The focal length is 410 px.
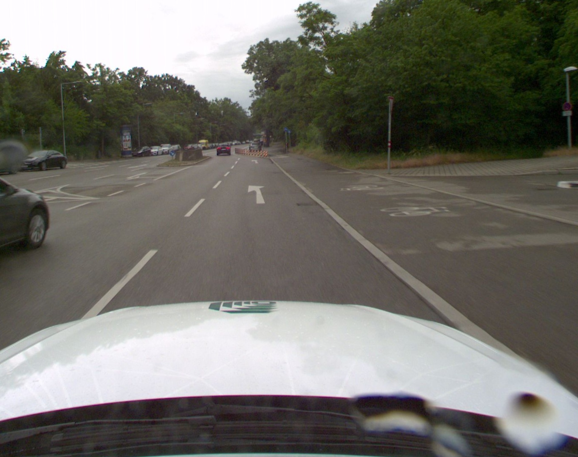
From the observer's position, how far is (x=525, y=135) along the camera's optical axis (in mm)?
25934

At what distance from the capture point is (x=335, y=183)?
15169 millimetres

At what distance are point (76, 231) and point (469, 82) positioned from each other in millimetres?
18602

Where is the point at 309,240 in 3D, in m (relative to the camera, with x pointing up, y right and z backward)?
(-0.16, 0.29, -6.88)

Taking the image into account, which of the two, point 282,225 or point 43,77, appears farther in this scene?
point 43,77

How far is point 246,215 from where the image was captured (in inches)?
363

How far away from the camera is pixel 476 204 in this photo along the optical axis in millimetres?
9321

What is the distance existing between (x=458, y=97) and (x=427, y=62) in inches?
91.9

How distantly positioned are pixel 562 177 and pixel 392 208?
26.5 feet

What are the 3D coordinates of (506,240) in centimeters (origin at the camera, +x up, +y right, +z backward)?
(-11, 297, -630)

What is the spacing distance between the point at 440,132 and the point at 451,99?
7687 millimetres

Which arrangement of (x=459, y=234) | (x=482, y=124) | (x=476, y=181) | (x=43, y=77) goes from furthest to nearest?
(x=43, y=77) → (x=482, y=124) → (x=476, y=181) → (x=459, y=234)

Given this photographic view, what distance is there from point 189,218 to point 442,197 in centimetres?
602

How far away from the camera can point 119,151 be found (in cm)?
5574

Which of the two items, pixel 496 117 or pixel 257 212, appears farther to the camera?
pixel 496 117

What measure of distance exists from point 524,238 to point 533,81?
1114 inches

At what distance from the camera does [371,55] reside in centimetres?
2235

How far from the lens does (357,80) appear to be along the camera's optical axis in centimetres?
2233

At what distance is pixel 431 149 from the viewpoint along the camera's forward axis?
23.7 m

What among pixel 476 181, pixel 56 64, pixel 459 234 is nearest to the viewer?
pixel 459 234

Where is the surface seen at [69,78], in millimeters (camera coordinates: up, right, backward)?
(17516, -26546, -44660)

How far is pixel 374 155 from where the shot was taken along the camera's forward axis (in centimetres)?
2510

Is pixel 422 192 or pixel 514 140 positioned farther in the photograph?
pixel 514 140
